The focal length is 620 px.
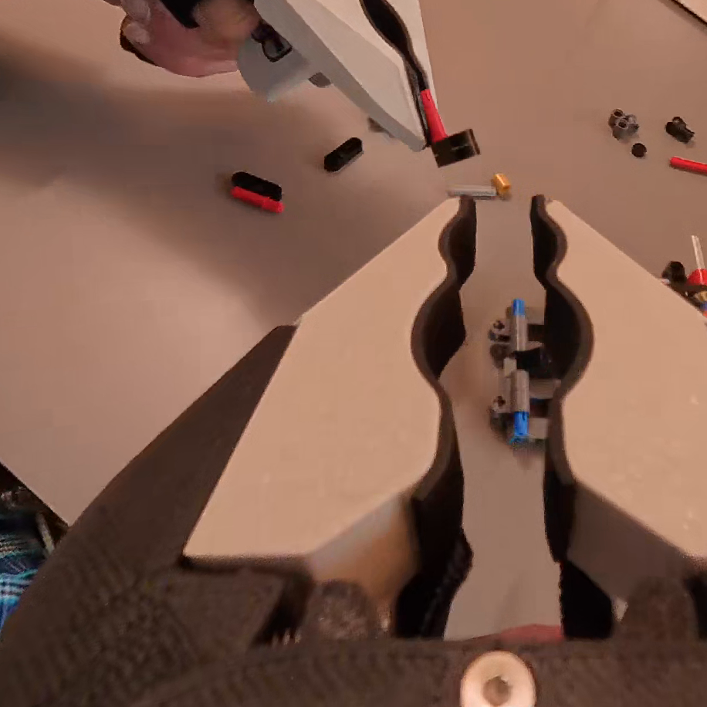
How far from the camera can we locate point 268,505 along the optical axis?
7.5 centimetres

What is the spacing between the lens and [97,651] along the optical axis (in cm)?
6.7

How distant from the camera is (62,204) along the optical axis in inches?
11.75

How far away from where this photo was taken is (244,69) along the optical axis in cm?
22.2

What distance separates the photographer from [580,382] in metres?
0.081

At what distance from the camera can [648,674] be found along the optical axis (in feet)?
0.166

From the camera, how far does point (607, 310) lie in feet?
0.297

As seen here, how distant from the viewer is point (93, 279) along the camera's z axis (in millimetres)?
282

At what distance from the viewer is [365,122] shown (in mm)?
316
